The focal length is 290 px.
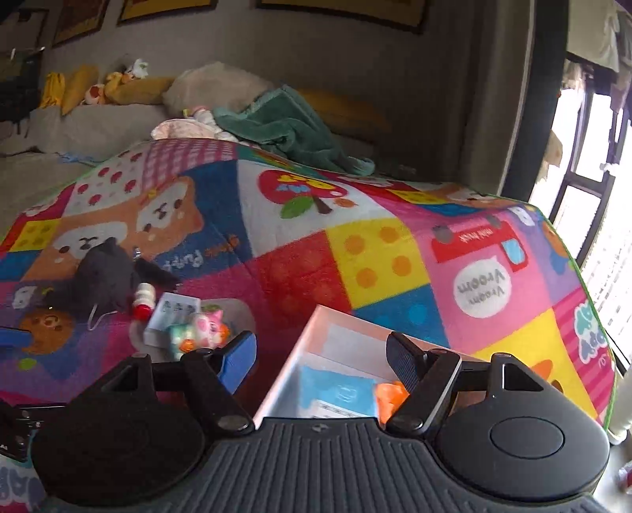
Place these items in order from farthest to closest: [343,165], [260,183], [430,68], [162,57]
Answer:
[162,57]
[430,68]
[343,165]
[260,183]

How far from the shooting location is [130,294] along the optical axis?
0.288 metres

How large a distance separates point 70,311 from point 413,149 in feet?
3.130

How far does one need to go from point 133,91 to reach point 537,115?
155.1 centimetres

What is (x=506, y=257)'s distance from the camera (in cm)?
34.4

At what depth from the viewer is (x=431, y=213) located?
413mm

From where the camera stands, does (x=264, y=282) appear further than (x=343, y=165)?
No

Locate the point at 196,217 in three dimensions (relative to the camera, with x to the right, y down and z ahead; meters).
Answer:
(-0.183, -0.073, 0.405)

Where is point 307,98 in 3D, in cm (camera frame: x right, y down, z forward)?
(-3.8, -53.4, 82.5)

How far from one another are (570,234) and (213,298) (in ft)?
9.948

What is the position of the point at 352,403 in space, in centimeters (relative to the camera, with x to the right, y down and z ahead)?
(2.6, 11.1, 21.9)

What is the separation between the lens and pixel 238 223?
0.383 m

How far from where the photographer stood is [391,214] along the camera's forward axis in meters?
0.374

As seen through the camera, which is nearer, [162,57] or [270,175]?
[270,175]

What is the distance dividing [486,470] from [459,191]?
62.6cm

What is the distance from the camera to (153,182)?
17.79 inches

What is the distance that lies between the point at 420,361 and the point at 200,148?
1.801 ft

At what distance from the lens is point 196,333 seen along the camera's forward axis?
0.822ft

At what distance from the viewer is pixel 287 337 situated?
334mm

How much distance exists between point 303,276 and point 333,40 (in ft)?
3.423

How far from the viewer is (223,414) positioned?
0.060 m

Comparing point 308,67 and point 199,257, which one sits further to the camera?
point 308,67

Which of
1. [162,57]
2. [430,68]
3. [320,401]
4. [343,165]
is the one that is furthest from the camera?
[162,57]
